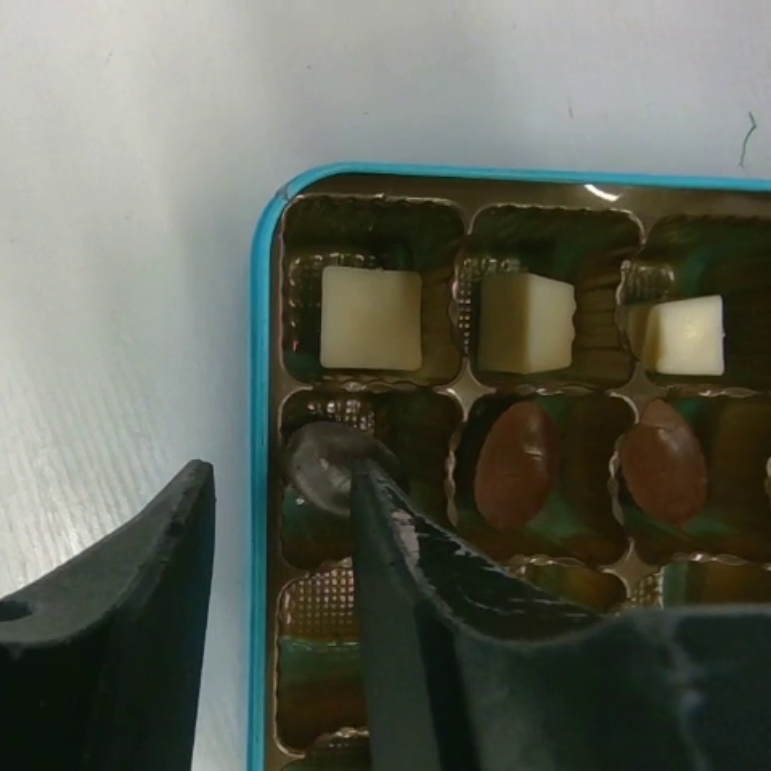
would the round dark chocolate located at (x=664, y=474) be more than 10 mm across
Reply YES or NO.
YES

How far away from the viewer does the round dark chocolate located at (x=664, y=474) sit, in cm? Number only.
18.6

